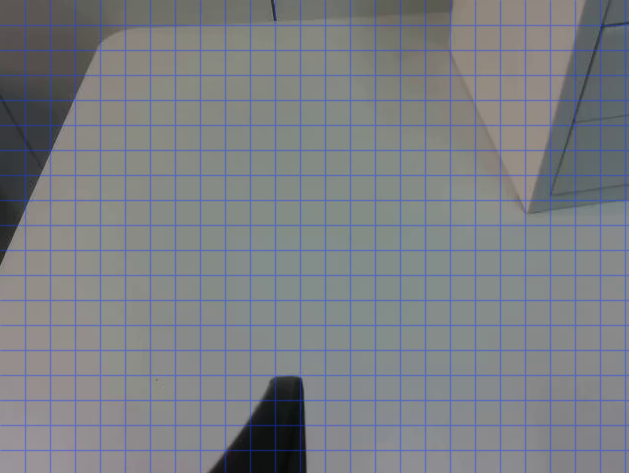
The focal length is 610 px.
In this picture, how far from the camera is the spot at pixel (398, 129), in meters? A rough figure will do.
around 0.60 m

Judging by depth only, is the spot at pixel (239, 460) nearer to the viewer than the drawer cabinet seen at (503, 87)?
yep

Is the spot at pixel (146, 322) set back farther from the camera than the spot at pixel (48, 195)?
nope

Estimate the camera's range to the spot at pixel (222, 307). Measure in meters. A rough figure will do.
around 0.48 m

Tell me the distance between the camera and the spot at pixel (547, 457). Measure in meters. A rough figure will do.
around 0.39 m

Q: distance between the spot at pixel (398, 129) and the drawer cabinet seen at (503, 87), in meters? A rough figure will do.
around 0.11 m

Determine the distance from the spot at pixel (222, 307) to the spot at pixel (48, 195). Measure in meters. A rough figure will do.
around 0.22 m

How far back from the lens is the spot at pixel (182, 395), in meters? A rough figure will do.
around 0.43 m

